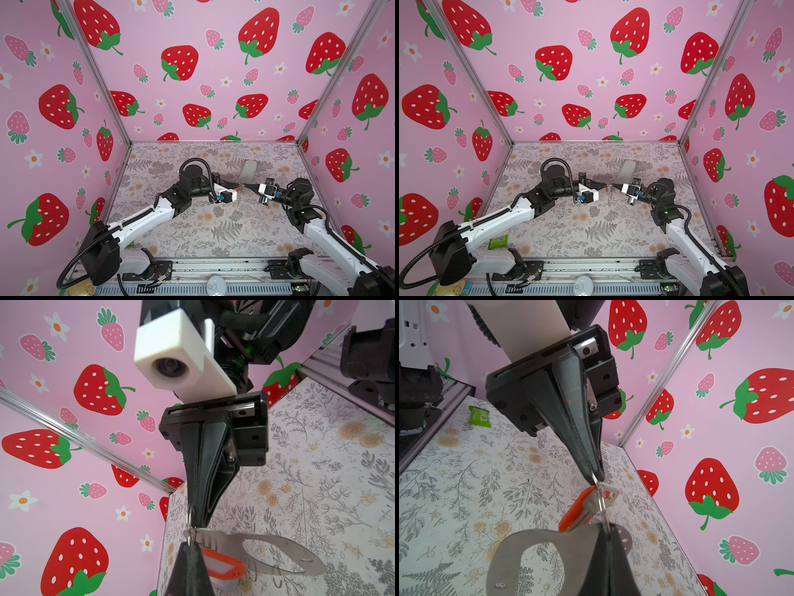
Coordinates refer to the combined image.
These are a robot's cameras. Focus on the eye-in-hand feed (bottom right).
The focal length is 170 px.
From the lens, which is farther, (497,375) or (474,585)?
(474,585)

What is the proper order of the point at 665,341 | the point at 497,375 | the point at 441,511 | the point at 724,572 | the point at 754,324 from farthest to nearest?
the point at 665,341 > the point at 754,324 > the point at 724,572 > the point at 441,511 > the point at 497,375

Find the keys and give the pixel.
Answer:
[575, 513]

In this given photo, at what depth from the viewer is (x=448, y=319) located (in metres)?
0.552

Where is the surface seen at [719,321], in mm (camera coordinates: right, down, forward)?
(514, -493, 641)

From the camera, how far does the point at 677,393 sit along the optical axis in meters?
0.746

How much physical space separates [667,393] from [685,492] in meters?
0.455

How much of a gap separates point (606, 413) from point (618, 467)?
59.8 cm

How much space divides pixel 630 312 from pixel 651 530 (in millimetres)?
767

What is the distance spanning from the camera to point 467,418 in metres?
0.528

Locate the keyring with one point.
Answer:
(602, 506)

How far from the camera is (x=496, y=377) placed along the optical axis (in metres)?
0.131

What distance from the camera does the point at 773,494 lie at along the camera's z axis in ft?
1.329

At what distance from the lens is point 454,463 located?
399 millimetres

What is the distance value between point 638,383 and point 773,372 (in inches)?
19.38

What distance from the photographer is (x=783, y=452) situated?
0.405 metres

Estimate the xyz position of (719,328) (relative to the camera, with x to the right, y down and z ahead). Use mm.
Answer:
(509, -461, 635)

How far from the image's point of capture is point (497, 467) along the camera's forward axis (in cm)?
44.6

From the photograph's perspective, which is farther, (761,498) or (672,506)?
(672,506)
